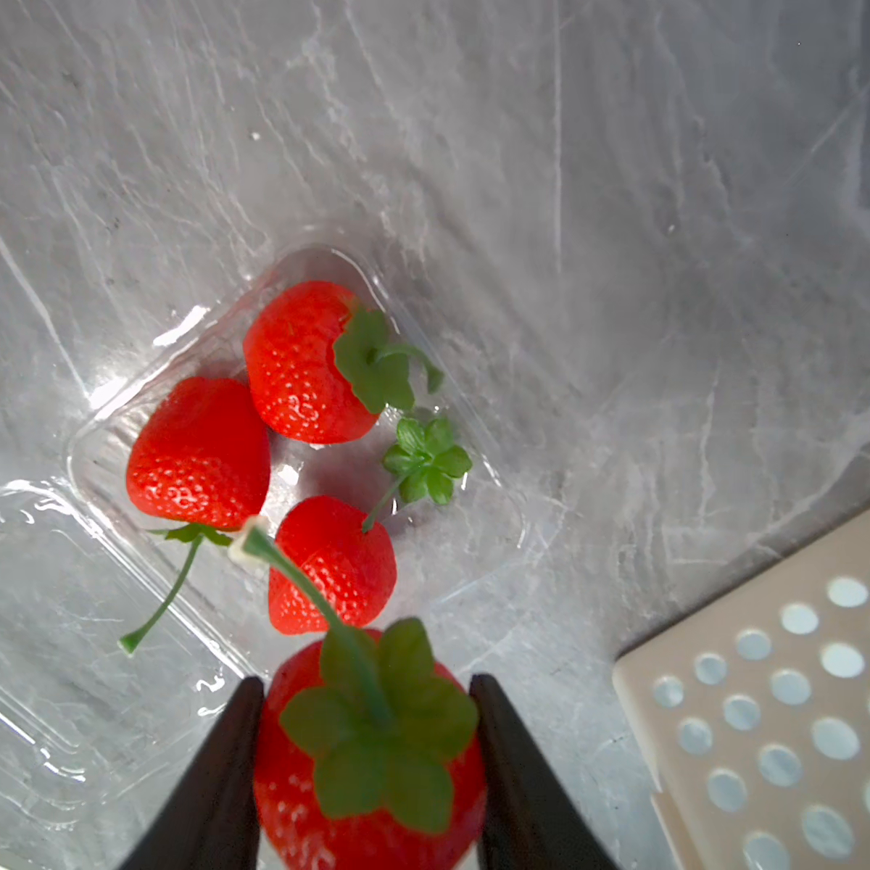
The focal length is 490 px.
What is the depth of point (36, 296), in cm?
14.7
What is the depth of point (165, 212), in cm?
13.8
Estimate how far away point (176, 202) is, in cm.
13.7
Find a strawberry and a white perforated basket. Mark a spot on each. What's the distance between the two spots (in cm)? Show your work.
Strawberry: at (328, 370), depth ~ 11.7 cm
White perforated basket: at (855, 711), depth ~ 12.8 cm
Offset in the image plane ~ 16.1 cm
Depth offset = 12.8 - 11.7 = 1.1 cm
Total distance = sqrt(offset in the image plane**2 + depth offset**2) = sqrt(16.1**2 + 1.1**2) = 16.1 cm
